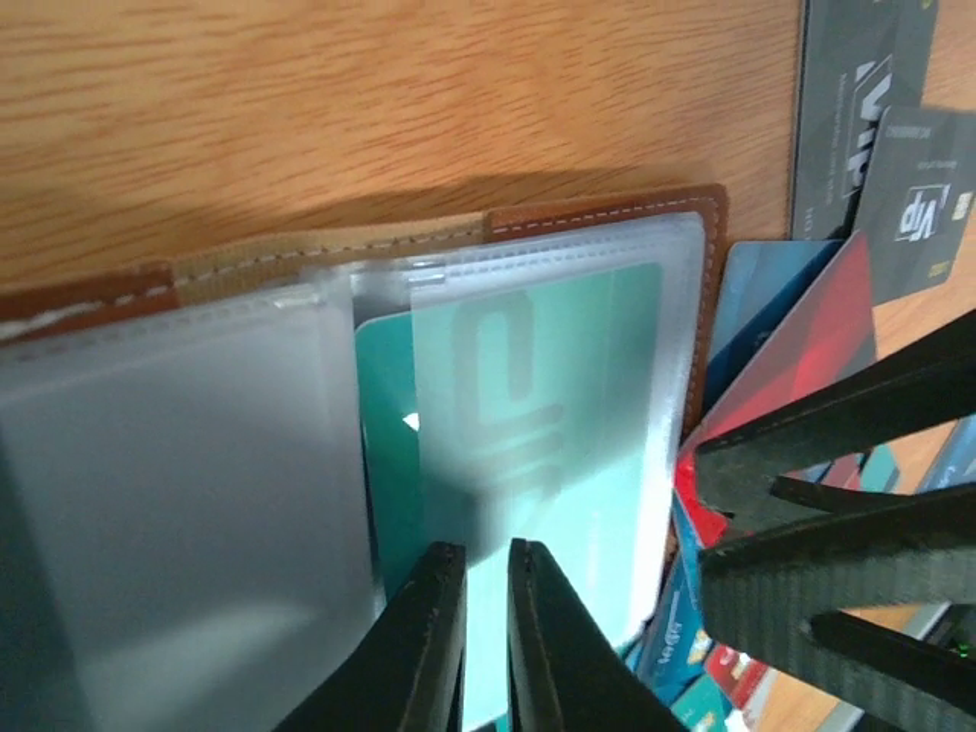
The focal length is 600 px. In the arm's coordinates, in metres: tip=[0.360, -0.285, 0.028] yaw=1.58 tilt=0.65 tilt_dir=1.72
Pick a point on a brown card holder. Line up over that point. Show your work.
Brown card holder: at (238, 267)
Spot straight below the gripper: (477, 563)
Error right in the image ≈ -0.028 m
Error up in the image ≈ 0.050 m
Image right, in the arm's axes = (cos(yaw), sin(yaw)) = (cos(1.58), sin(1.58)) = (-0.009, 1.000)
Image up, in the arm's axes = (-sin(yaw), cos(yaw)) = (-1.000, -0.009)
Move = error right × image right + error up × image up = -0.028 × (-0.009, 1.000) + 0.050 × (-1.000, -0.009) = (-0.050, -0.028) m
Target = tip + move = (0.360, -0.285) + (-0.050, -0.028) = (0.310, -0.313) m
Length of the move = √((-0.050)² + (-0.028)²) = 0.057 m
Lined up before moving (within 0.02 m)? 0.057 ≥ 0.02, so no
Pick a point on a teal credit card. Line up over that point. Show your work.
Teal credit card: at (507, 418)
Spot straight below the gripper: (477, 563)
Error right in the image ≈ 0.005 m
Error up in the image ≈ 0.025 m
Image right, in the arm's axes = (cos(yaw), sin(yaw)) = (cos(1.58), sin(1.58)) = (-0.009, 1.000)
Image up, in the arm's axes = (-sin(yaw), cos(yaw)) = (-1.000, -0.009)
Move = error right × image right + error up × image up = 0.005 × (-0.009, 1.000) + 0.025 × (-1.000, -0.009) = (-0.025, 0.005) m
Target = tip + move = (0.360, -0.285) + (-0.025, 0.005) = (0.335, -0.280) m
Length of the move = √((-0.025)² + 0.005²) = 0.025 m
Lined up before moving (within 0.02 m)? 0.025 ≥ 0.02, so no
